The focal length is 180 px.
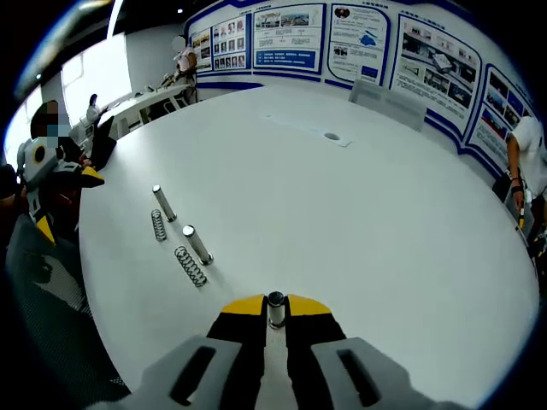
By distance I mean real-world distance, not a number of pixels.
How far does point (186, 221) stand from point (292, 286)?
161 mm

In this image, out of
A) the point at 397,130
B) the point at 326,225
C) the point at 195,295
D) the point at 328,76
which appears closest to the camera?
the point at 195,295

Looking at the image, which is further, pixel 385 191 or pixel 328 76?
pixel 328 76

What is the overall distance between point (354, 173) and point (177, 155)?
0.372 m

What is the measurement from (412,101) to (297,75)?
1805mm

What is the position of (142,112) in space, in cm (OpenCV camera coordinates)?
(-235.8, -173.9, 215.2)

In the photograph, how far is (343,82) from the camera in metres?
1.572

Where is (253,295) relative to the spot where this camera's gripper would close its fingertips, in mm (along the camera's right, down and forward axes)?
(-27, 22, 41)

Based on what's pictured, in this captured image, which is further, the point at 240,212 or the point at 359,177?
the point at 359,177

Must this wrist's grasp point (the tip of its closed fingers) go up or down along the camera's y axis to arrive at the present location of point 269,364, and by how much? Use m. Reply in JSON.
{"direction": "down", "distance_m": 0.076}

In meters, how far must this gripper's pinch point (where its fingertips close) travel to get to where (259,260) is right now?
0.071

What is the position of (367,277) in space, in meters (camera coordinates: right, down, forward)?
(0.105, 0.076, 0.179)

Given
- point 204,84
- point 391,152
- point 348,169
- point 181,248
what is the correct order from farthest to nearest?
point 204,84 → point 391,152 → point 348,169 → point 181,248

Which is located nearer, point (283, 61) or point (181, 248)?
point (181, 248)

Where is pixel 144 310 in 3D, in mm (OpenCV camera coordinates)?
(-146, 110, 138)

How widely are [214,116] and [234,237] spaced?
1.590 ft

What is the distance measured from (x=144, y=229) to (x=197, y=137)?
0.952ft

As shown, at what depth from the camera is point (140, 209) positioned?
236 millimetres

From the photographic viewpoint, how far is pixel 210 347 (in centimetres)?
5.0

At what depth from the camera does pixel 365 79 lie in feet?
4.543

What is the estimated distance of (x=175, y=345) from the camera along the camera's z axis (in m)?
0.120

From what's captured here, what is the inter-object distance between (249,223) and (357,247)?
13.9cm

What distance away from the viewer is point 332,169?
1.035 ft

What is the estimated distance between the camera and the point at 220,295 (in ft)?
0.536

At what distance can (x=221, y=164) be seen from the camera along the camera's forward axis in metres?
0.315

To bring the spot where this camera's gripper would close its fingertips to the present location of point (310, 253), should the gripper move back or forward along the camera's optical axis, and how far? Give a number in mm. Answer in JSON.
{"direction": "forward", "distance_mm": 75}

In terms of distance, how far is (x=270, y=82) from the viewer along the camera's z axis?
7.067 feet
